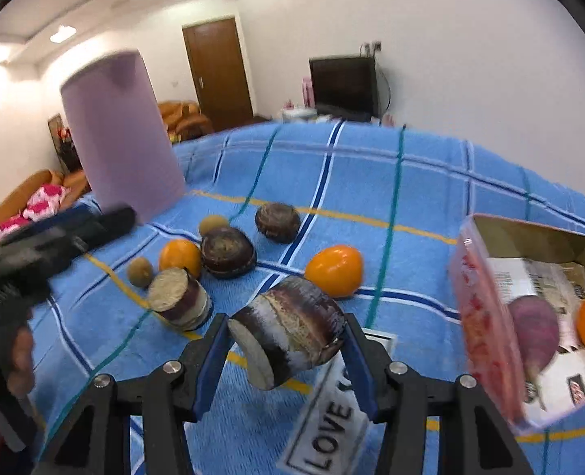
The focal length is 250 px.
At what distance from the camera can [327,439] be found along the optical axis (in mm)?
94

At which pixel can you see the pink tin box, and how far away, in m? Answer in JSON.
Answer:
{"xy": [483, 324], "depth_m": 0.107}

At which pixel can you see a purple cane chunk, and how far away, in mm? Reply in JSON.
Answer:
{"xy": [290, 331], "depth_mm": 89}

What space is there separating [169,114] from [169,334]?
152.84 inches

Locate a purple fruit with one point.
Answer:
[534, 331]

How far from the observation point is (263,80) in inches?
126.71

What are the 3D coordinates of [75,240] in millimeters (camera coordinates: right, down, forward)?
(-99, -1, 82)

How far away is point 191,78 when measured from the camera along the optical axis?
3300 mm

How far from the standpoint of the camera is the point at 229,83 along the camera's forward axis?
141.91 inches

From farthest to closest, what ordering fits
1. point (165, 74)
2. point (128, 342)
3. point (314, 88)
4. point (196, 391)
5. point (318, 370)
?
1. point (165, 74)
2. point (314, 88)
3. point (128, 342)
4. point (318, 370)
5. point (196, 391)

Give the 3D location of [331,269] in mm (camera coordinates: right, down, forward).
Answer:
(25, 20, 157)

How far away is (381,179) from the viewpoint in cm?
24.2

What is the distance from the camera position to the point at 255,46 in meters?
2.927

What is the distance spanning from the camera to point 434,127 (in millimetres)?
1192

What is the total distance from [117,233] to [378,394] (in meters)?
0.137

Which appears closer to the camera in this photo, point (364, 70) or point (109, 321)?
point (109, 321)

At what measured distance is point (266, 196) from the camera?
276 mm

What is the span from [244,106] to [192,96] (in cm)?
94.4

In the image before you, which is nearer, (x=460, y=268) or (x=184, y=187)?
(x=460, y=268)

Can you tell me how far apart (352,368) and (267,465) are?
0.071 metres
